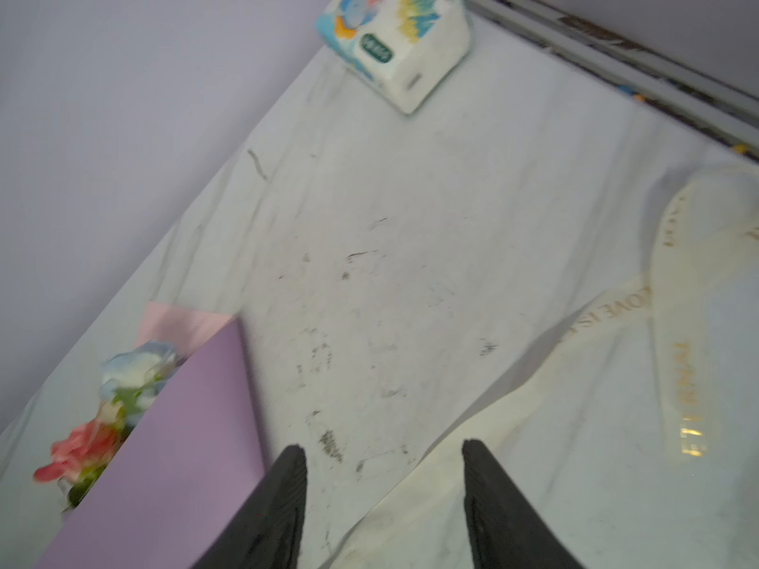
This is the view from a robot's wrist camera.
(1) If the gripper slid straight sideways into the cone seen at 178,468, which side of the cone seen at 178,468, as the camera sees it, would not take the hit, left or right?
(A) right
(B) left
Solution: B
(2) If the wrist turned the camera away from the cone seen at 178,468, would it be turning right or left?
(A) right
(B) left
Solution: A
